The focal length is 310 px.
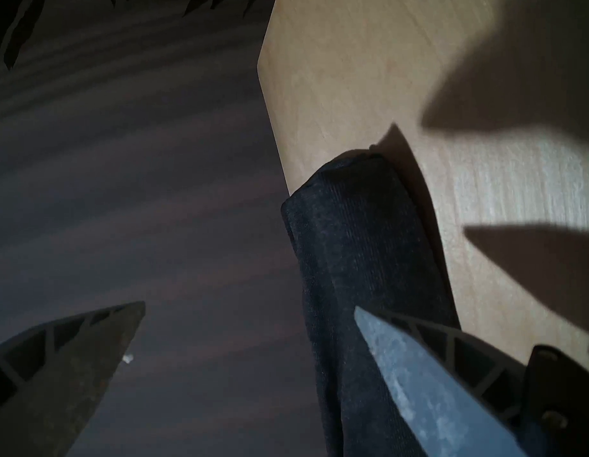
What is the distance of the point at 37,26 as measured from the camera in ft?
2.406

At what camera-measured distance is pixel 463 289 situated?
0.148m

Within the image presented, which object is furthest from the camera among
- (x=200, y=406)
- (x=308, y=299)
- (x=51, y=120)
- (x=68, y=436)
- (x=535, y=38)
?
(x=200, y=406)

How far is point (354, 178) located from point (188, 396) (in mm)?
1029

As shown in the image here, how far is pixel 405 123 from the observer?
0.155m

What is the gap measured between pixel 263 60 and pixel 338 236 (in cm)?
30.3

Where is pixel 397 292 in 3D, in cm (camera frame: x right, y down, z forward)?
(5.0, 3.1, 15.3)

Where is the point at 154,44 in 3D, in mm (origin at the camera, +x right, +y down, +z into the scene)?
(-401, -545, 820)

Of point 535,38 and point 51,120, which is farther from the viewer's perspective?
point 51,120

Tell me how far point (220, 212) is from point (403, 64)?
807mm

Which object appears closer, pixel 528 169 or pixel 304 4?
pixel 528 169

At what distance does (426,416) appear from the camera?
0.246 ft

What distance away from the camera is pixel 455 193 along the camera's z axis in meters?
0.137

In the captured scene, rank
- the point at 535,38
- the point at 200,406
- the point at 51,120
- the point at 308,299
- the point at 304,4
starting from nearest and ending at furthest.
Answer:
the point at 535,38
the point at 304,4
the point at 308,299
the point at 51,120
the point at 200,406

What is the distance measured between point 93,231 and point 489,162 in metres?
0.973

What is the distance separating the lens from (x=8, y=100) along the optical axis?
737mm

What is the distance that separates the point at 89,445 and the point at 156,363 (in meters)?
0.425

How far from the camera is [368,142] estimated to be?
194mm

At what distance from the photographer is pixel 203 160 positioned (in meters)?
0.880

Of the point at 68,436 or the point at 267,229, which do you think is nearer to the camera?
the point at 68,436

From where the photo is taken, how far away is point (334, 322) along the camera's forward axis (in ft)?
1.011

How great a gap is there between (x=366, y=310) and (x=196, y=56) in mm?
960

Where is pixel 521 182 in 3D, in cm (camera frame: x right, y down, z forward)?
(7.7, -1.5, 10.3)
